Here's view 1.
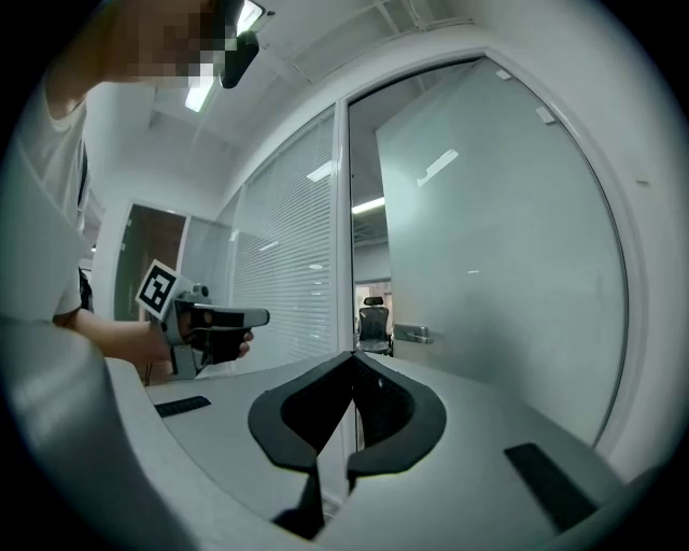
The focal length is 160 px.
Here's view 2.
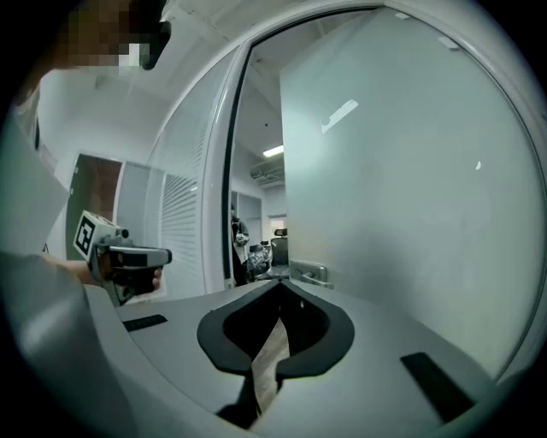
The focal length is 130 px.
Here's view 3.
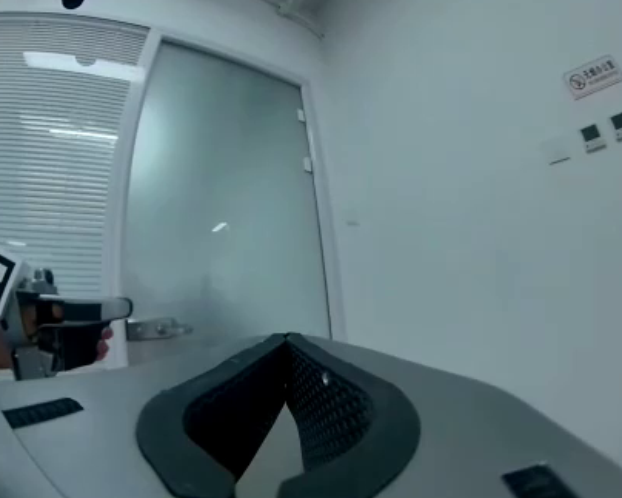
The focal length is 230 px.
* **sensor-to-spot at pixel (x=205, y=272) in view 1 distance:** 1.98 m.
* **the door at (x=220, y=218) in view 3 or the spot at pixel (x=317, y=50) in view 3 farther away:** The spot at pixel (x=317, y=50) in view 3.
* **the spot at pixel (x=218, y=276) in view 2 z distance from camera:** 0.30 m.
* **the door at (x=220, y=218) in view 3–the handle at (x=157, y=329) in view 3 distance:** 0.49 m.
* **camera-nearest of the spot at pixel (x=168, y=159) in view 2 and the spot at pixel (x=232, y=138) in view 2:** The spot at pixel (x=232, y=138) in view 2.
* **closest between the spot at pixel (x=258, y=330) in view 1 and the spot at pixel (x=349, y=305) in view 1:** The spot at pixel (x=349, y=305) in view 1.
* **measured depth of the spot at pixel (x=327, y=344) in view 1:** 0.56 m.
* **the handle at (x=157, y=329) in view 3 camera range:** 0.69 m.
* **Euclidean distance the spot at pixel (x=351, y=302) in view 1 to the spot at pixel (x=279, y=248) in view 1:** 0.53 m.
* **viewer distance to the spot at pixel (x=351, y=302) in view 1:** 0.56 m.
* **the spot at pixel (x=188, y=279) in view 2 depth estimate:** 0.39 m.
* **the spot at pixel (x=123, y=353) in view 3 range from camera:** 0.56 m.
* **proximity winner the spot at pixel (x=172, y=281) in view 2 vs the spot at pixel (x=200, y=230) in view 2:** The spot at pixel (x=200, y=230) in view 2.
